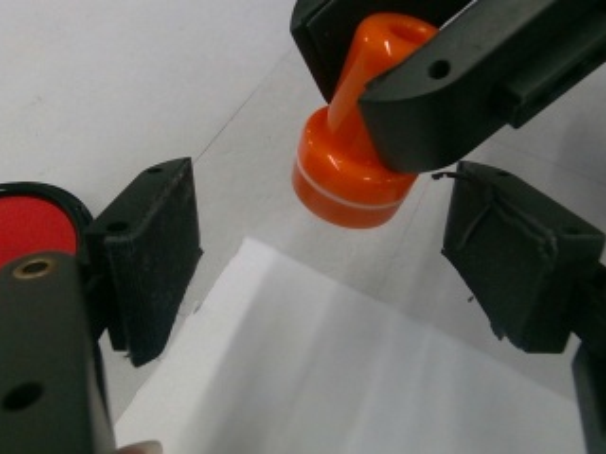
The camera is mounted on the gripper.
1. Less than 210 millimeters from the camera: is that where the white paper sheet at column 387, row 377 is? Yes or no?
Yes.
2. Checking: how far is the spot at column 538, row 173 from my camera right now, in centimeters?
~18.0 centimeters.
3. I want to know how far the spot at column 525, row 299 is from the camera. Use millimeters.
~75 millimeters.
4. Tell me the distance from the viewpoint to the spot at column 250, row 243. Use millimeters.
~157 millimeters.
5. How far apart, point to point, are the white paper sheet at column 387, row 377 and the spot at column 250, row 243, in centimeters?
~6.8 centimeters.
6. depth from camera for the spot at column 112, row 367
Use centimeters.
~13.3 centimeters.
